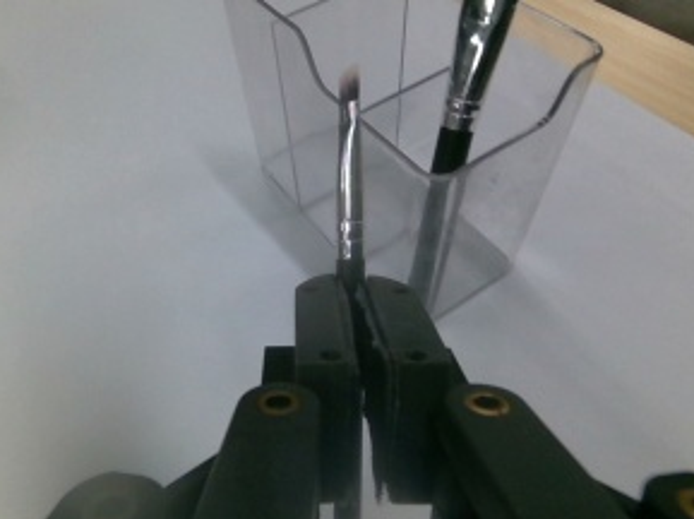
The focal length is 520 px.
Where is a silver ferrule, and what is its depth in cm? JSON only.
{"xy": [479, 44], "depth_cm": 16.1}
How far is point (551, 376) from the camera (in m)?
0.194
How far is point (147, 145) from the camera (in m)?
0.292
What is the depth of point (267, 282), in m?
0.231
